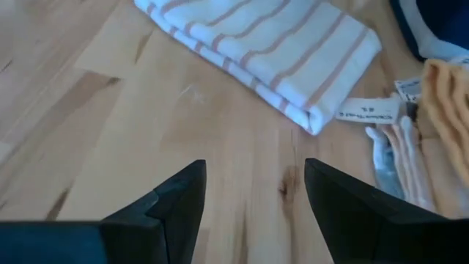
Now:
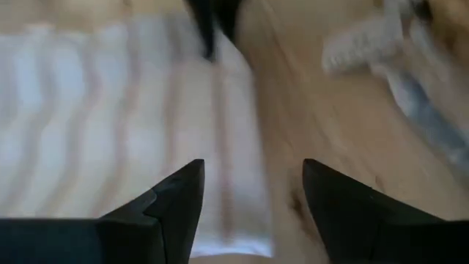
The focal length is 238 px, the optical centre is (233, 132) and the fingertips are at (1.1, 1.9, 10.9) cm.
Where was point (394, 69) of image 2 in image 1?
[381, 137]
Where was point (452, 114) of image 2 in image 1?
[404, 183]
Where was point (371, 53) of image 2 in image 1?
[371, 119]
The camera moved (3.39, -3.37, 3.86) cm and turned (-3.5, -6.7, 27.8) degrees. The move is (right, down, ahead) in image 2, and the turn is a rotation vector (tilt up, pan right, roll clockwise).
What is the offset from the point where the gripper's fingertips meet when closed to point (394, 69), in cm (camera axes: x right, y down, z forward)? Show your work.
Match in image 1: (381, 137)
Lens distortion: small
Without the rotation = (381, 137) rotated by (3.5, 6.7, -27.8) degrees = (403, 40)
Parallax in y = 40 - 69 = -29 px
Pixels from centre = 40 - 132 = -92 px
Depth = (focal length · move down - pixels from centre · move ahead) / parallax = (238 · (-3.37) - (-92) · 3.86) / (-29) = (-802.06 - (-355.12)) / (-29) = -446.94 / (-29) = 15.4 cm
Right of the camera ≈ 10.6 cm
Down from the camera ≈ -4.2 cm
Offset = (right, down, depth) - fingertips = (10.6, -4.2, 15.4) - (1.1, 1.9, 10.9) = (9.5, -6.1, 4.5) cm
If I closed now, would that point be between the fingertips? no
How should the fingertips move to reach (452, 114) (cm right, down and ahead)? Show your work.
Match in image 1: (404, 183)
Lens distortion: small
Without the rotation = (404, 183) rotated by (3.5, 6.7, -27.8) degrees = (450, 72)
Parallax in y = 72 - 114 = -42 px
Pixels from centre = 72 - 132 = -60 px
Depth = (focal length · move down - pixels from centre · move ahead) / parallax = (238 · (-3.37) - (-60) · 3.86) / (-42) = (-802.06 - (-231.6)) / (-42) = -570.46 / (-42) = 13.6 cm
Right of the camera ≈ 12.7 cm
Down from the camera ≈ -1.0 cm
Offset = (right, down, depth) - fingertips = (12.7, -1.0, 13.6) - (1.1, 1.9, 10.9) = (11.6, -2.9, 2.7) cm
If I closed now, would that point be between the fingertips? no
